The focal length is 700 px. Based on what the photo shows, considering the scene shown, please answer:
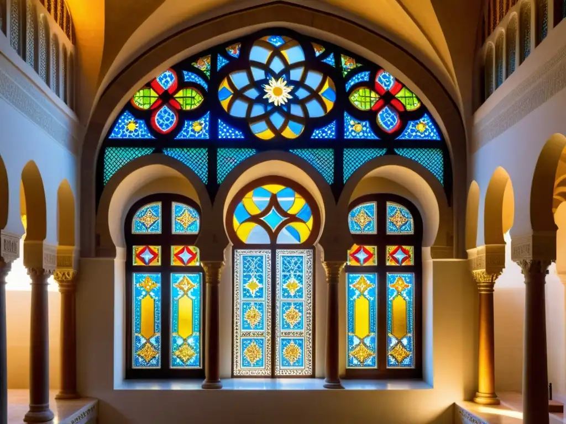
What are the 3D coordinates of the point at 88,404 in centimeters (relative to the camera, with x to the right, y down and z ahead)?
(-267, 265, 968)

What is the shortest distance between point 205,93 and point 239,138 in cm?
88

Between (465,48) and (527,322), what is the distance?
4109 mm

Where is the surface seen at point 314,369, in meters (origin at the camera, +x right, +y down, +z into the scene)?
(0.50, 2.50, 11.18)

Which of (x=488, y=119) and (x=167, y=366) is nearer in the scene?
(x=488, y=119)

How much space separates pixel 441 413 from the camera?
10.2 meters

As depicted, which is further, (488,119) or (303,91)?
(303,91)

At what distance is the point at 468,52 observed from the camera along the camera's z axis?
9.81 meters

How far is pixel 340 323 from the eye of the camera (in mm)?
11148

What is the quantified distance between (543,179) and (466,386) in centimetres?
406

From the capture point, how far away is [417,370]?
36.4 feet

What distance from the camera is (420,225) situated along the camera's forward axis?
11406 millimetres

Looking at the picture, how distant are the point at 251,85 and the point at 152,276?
3391 mm

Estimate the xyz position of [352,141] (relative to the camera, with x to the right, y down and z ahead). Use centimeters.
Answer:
(105, -107, 1064)

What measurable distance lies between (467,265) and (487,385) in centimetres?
171

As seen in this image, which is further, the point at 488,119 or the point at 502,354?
the point at 502,354

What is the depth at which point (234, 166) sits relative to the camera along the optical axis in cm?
1052

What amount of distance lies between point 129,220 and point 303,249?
2840mm

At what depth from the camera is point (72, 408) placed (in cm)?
940

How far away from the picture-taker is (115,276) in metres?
10.3

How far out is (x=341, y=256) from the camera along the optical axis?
34.1ft
